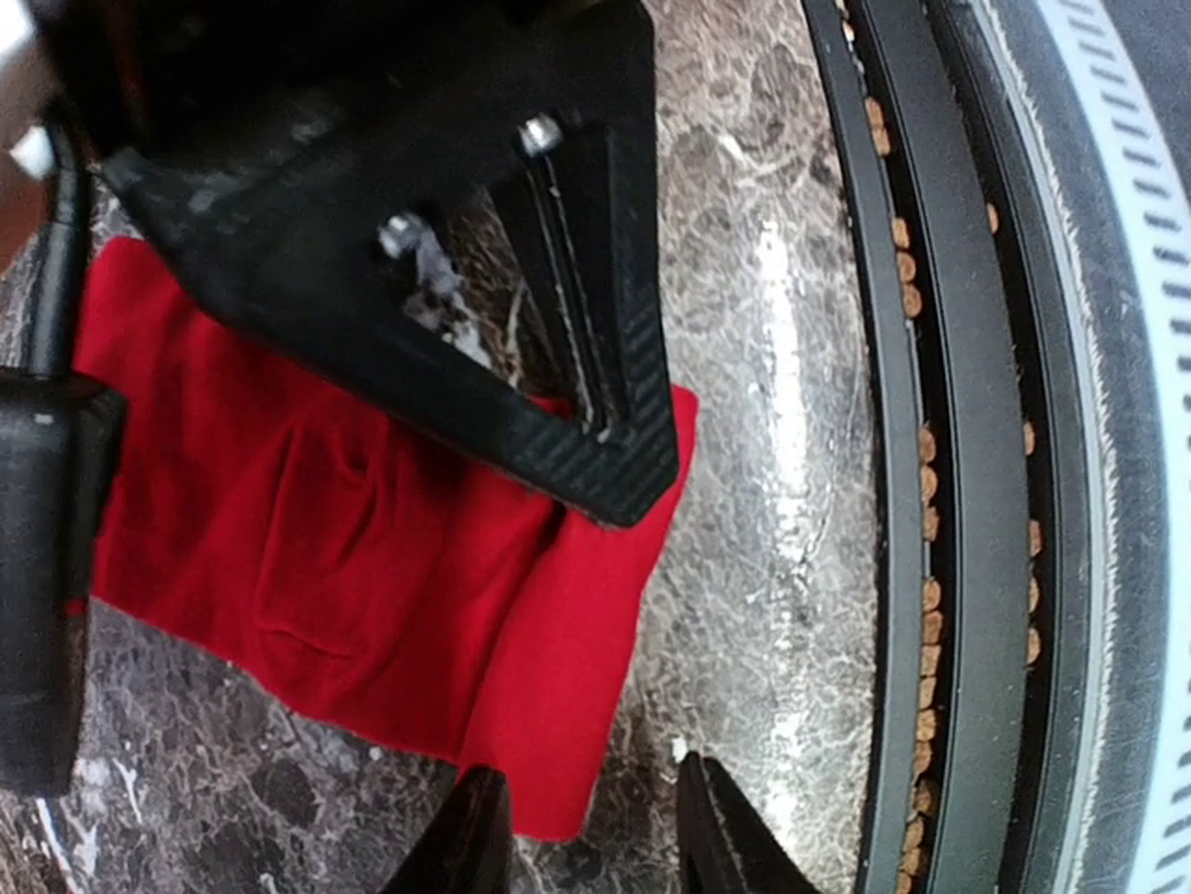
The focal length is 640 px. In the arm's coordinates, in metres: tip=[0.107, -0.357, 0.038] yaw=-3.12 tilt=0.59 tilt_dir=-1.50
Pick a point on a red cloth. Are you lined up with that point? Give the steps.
Red cloth: at (415, 600)
Spot straight below the gripper: (596, 746)
Error right in the picture ≈ -0.034 m
Error up in the picture ≈ 0.027 m
Picture right, in the arm's axes = (cos(yaw), sin(yaw)) = (cos(-3.12), sin(-3.12)) = (-1.000, -0.022)
Picture up, in the arm's axes = (-sin(yaw), cos(yaw)) = (0.022, -1.000)
Move = error right × picture right + error up × picture up = -0.034 × (-1.000, -0.022) + 0.027 × (0.022, -1.000) = (0.035, -0.026) m
New position = tip + move = (0.107, -0.357) + (0.035, -0.026) = (0.142, -0.383) m
Distance to move = √(0.035² + (-0.026)²) = 0.044 m
Lined up (within 0.02 m)? 0.044 ≥ 0.02, so no
